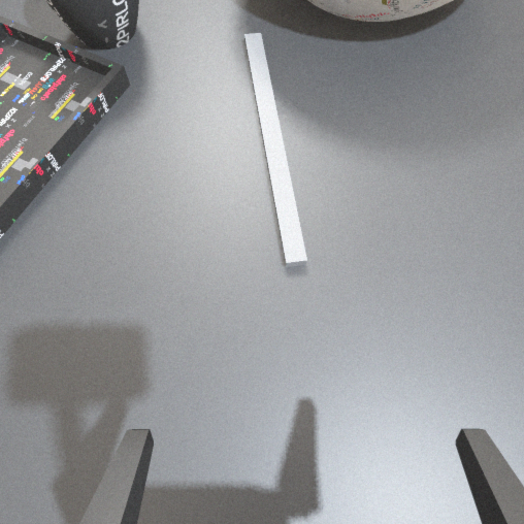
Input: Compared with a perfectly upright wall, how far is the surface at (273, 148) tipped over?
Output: 90 degrees
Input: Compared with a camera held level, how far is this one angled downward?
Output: 65 degrees
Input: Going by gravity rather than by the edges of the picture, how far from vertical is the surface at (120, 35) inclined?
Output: 21 degrees
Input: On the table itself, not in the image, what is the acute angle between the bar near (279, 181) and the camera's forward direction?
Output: 9 degrees
